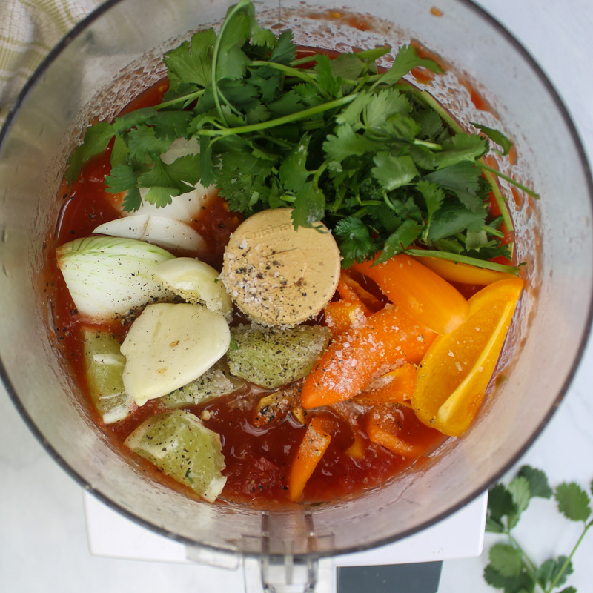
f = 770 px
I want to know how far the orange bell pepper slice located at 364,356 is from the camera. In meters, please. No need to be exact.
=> 0.27 meters.
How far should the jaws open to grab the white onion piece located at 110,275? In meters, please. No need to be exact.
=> 0.03 meters.
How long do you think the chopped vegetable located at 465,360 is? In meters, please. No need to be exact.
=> 0.06 meters.
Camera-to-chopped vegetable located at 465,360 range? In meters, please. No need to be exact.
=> 0.28 meters.
